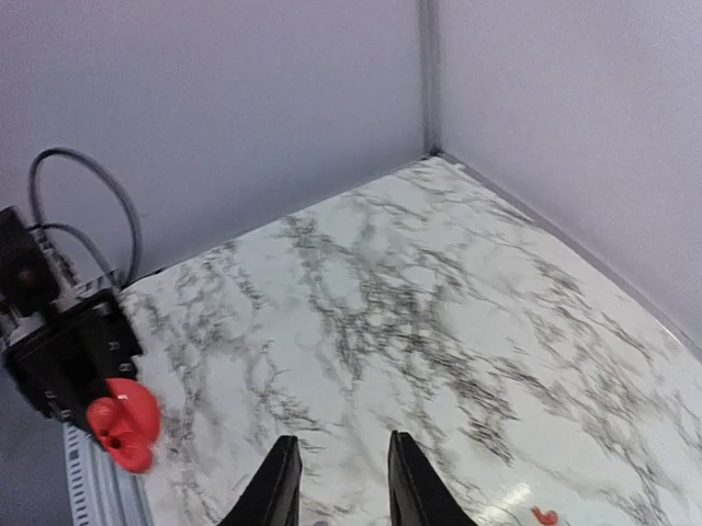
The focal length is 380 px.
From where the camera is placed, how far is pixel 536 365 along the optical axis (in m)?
0.414

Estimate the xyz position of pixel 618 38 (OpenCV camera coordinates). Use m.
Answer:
(0.360, -0.289, 0.342)

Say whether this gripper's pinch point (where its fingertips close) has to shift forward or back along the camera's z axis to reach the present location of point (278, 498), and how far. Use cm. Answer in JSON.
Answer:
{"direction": "back", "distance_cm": 2.4}

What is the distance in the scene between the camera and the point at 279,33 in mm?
552

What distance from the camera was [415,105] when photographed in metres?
0.768

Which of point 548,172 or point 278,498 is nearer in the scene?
point 278,498

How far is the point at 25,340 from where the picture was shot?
7.60 inches

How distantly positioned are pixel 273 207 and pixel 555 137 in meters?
0.541

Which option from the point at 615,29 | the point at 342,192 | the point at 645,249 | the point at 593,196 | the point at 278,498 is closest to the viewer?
the point at 278,498

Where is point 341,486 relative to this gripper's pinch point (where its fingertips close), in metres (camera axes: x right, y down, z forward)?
(-0.001, 0.185, 0.256)

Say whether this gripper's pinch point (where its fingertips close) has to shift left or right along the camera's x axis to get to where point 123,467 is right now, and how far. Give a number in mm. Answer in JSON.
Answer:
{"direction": "left", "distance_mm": 114}

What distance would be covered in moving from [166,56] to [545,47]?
584 millimetres

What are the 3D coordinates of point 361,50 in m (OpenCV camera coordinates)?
(0.037, -0.395, 0.638)

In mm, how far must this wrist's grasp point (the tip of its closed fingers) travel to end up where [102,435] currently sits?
154

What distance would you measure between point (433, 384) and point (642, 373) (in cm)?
28.7

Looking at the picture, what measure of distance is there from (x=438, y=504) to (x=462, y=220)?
1.984 feet

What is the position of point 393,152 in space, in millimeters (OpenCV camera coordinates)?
(115, -240, 816)

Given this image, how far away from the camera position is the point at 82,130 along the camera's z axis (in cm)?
48.4

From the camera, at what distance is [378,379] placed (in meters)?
0.438

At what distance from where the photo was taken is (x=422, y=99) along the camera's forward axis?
2.509ft

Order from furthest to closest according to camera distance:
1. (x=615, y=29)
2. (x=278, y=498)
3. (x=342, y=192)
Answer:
1. (x=342, y=192)
2. (x=615, y=29)
3. (x=278, y=498)

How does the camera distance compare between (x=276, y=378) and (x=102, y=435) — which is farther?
(x=276, y=378)

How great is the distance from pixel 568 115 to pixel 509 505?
535mm

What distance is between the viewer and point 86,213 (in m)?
0.557

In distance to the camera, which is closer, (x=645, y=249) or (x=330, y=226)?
(x=645, y=249)

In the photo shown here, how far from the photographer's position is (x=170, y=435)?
1.336 feet

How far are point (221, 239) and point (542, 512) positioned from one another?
69.4 centimetres
